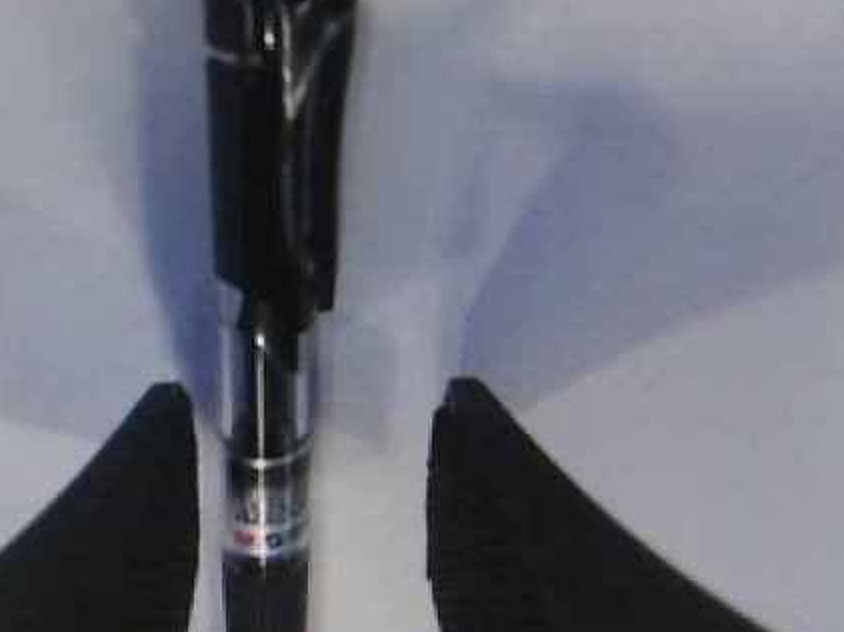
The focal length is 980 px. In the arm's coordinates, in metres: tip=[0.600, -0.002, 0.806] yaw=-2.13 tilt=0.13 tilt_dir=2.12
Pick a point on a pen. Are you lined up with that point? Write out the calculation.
Pen: at (271, 223)
Spot straight below the gripper: (308, 408)
Offset right in the image ~ -0.005 m
Offset up in the image ~ 0.025 m
Image right, in the arm's axes = (cos(yaw), sin(yaw)) = (cos(-2.13), sin(-2.13)) = (-0.531, -0.848)
Image up, in the arm's axes = (-sin(yaw), cos(yaw)) = (0.848, -0.531)
Move = offset right * image right + offset up * image up = -0.005 * (-0.531, -0.848) + 0.025 * (0.848, -0.531) = (0.024, -0.009) m
Goal = tip + move = (0.600, -0.002) + (0.024, -0.009) = (0.624, -0.011) m
Distance to move = sqrt(0.024**2 + (-0.009)**2) = 0.026 m
Lined up (within 0.02 m)? 0.026 >= 0.02, so no
